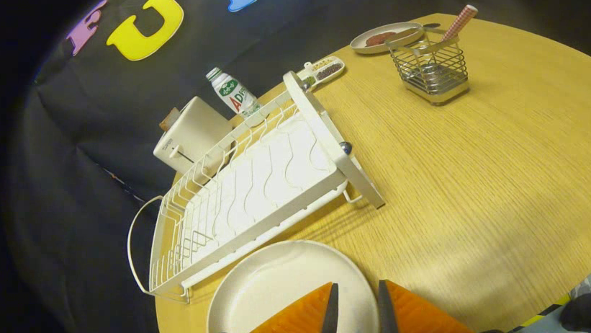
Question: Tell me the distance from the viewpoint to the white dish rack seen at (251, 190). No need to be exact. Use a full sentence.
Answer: The range from the camera to the white dish rack seen at (251, 190) is 38 cm.

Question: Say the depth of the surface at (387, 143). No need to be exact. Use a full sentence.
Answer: From where the picture was taken, the surface at (387, 143) is about 26 cm away.

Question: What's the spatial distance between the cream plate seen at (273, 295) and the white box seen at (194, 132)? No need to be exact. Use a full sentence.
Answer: The Euclidean distance from the cream plate seen at (273, 295) to the white box seen at (194, 132) measures 40 cm.

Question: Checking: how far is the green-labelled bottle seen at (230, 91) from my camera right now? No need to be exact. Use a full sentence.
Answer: The estimated depth of the green-labelled bottle seen at (230, 91) from the camera is 49 cm.

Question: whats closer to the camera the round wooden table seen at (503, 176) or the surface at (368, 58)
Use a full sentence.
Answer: Depth-wise, of the round wooden table seen at (503, 176) and the surface at (368, 58), the nearer is the round wooden table seen at (503, 176).

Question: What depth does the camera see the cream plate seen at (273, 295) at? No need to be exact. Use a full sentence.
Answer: The estimated depth of the cream plate seen at (273, 295) from the camera is 21 cm.

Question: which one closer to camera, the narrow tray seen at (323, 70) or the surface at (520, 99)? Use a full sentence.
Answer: Of the narrow tray seen at (323, 70) and the surface at (520, 99), nearest the camera position is the surface at (520, 99).

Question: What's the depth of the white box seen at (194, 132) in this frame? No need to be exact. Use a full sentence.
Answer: The white box seen at (194, 132) sits 47 cm from the camera.

